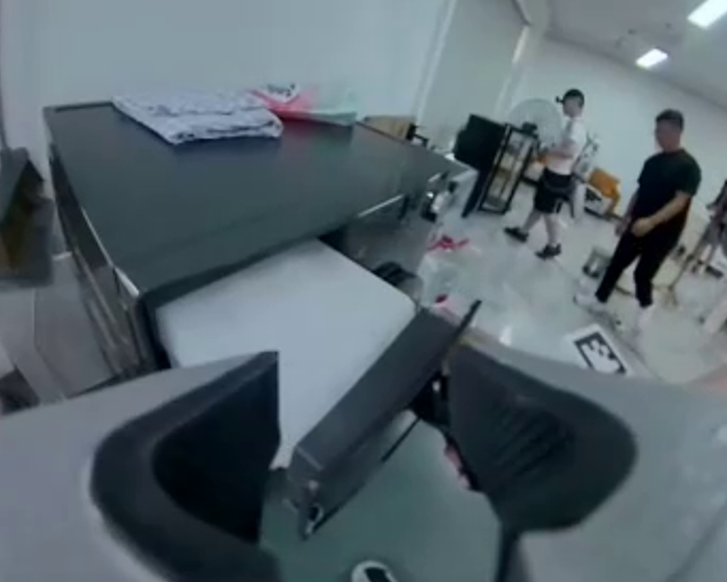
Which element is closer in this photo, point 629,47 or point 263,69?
point 263,69

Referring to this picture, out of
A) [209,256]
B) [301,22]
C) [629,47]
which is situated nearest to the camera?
[209,256]

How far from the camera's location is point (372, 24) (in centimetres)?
117.8

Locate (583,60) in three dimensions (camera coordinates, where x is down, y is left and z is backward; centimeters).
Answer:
(-357.5, -383.6, -387.9)

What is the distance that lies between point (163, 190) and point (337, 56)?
1256 millimetres

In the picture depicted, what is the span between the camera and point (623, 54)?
349.1cm

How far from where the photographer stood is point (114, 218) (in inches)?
9.50

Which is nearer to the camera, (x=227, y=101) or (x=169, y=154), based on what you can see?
(x=169, y=154)

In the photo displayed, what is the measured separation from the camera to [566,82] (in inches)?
164.15

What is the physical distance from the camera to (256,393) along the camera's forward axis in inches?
3.45

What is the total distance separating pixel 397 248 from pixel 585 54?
616.4 cm

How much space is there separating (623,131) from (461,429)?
655.9cm

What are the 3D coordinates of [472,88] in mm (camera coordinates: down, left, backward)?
(-2280, -1318, -3134)

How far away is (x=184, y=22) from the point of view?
59.5 cm

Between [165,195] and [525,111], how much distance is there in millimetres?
4424

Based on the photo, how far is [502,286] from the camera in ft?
8.777

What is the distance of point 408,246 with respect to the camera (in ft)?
1.987

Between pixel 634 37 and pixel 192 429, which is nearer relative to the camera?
pixel 192 429

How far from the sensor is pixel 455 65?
7.918 ft

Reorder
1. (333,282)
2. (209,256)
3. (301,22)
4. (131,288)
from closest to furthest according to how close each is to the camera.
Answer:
(131,288), (209,256), (333,282), (301,22)

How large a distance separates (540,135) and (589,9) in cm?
206.9

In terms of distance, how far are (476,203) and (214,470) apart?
155.38 inches

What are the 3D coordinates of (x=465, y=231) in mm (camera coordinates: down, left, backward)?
(-588, -1074, -3263)
